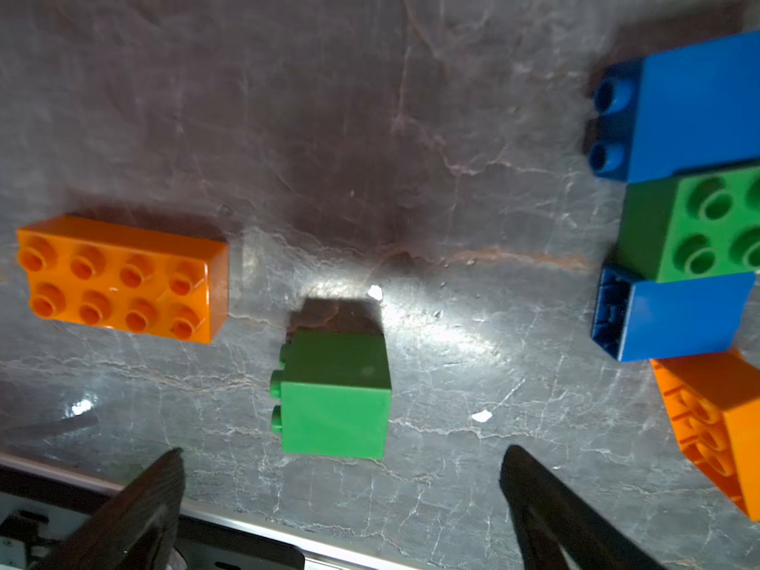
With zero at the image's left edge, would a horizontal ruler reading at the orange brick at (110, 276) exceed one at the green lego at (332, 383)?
no

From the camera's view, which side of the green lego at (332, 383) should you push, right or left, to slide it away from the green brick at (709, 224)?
right

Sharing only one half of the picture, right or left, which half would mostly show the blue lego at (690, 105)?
right

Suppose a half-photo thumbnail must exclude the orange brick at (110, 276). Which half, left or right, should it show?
right

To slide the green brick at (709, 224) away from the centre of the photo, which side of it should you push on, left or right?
left

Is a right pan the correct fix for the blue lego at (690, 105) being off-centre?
yes

